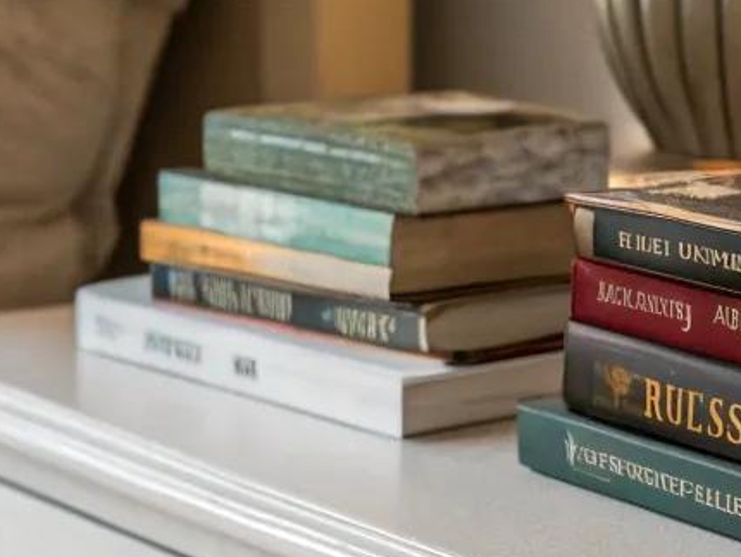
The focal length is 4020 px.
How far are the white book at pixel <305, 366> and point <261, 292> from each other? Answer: About 0.06m apart.
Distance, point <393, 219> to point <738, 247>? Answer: I get 0.25m.
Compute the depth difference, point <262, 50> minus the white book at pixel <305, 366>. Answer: Around 0.59m, I think.
